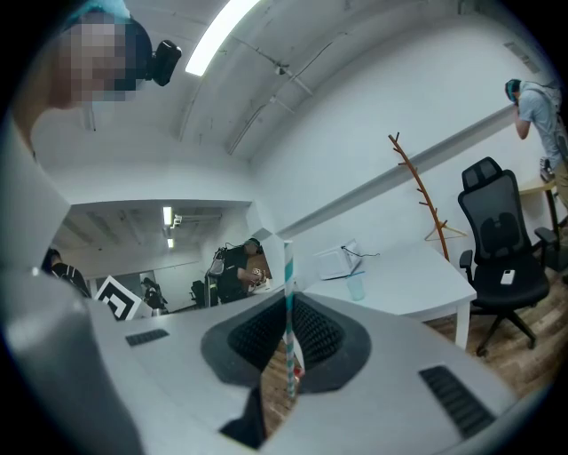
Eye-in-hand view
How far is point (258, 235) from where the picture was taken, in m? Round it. 2.3
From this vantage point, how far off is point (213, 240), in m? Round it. 4.6
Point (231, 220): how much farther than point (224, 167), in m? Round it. 1.3
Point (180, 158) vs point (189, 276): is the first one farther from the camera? No.
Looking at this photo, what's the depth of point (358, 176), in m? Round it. 1.3
